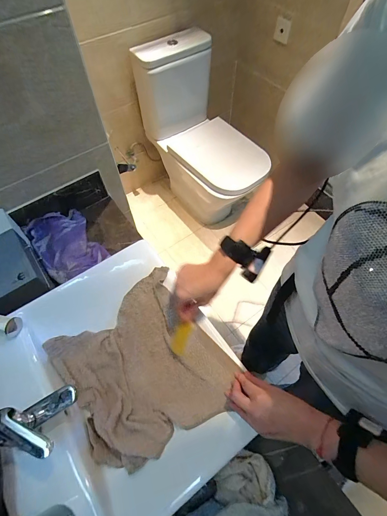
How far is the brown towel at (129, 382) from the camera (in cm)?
56.8
